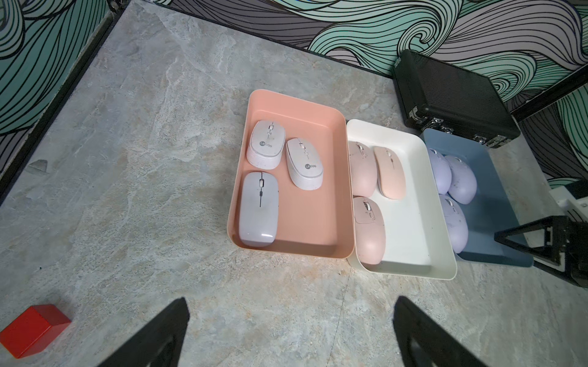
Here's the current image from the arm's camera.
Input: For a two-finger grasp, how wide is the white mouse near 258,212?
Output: 0.055m
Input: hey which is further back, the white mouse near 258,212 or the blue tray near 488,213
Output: The blue tray
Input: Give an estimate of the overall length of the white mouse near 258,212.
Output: 0.107m
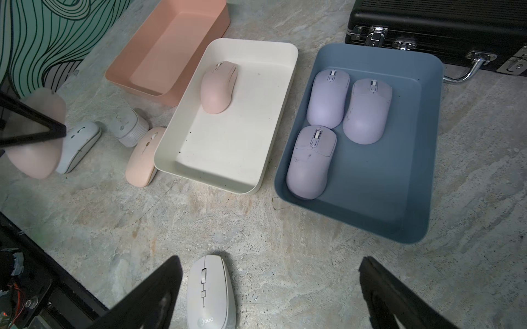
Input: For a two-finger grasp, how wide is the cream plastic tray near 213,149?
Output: 0.186m
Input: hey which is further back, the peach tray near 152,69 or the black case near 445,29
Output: The peach tray
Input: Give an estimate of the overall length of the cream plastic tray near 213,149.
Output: 0.272m
